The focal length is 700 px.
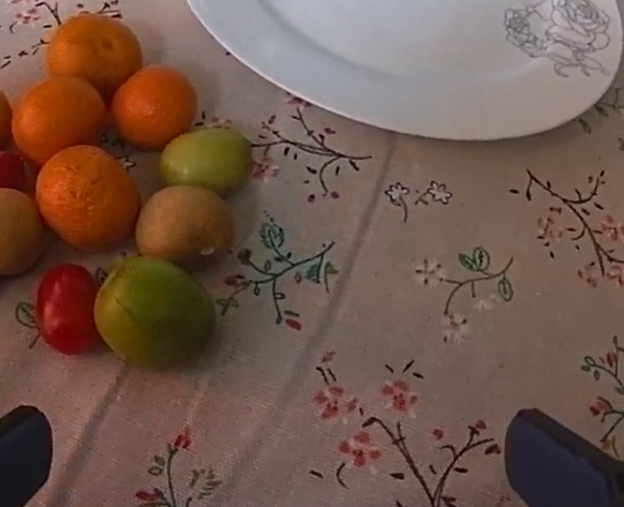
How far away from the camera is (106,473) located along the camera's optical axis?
17.5cm

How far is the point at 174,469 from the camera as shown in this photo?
179 millimetres

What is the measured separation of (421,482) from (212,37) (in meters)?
0.18

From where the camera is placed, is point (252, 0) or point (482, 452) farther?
point (252, 0)

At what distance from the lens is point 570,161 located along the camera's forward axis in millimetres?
263

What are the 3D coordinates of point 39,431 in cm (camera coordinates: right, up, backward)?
(-4.9, -3.3, -11.8)

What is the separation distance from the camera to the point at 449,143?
0.26m

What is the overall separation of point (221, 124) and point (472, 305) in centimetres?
10.8

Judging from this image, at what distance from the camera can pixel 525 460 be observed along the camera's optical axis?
0.398 feet

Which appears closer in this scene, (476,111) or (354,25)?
(476,111)

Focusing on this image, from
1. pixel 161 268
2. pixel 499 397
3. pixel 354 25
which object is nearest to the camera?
pixel 161 268

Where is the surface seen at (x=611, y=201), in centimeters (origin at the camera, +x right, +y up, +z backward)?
(11.7, 2.0, -25.6)

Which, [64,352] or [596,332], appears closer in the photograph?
[64,352]

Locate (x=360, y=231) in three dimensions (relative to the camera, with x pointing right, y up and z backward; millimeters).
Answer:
(16, 7, -230)

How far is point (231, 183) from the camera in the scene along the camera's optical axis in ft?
0.72

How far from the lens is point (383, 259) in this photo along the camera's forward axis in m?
0.23

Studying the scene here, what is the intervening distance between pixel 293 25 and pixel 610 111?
0.463 ft

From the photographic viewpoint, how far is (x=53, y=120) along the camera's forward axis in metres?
0.20

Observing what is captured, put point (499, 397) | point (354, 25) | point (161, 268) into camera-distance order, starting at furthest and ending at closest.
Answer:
point (354, 25) → point (499, 397) → point (161, 268)

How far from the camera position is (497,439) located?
0.641 feet

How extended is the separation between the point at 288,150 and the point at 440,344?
0.09m

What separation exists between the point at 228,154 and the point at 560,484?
0.15 m

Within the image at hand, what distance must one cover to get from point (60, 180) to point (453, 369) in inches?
5.06
